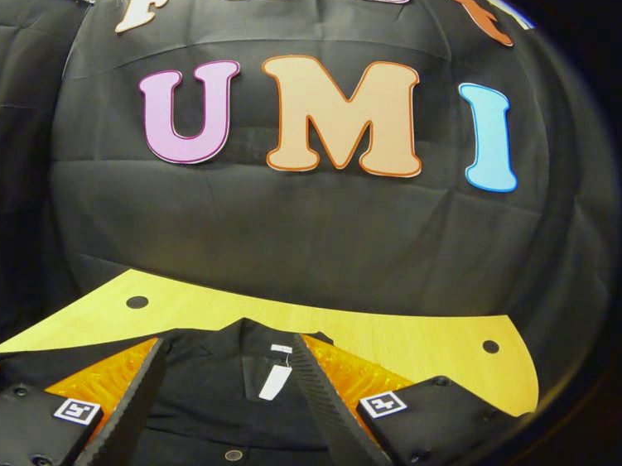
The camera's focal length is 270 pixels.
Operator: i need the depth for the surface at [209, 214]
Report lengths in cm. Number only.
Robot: 65.3
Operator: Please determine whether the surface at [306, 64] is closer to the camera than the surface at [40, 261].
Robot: Yes
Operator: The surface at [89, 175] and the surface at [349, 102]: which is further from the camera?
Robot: surface at [89, 175]
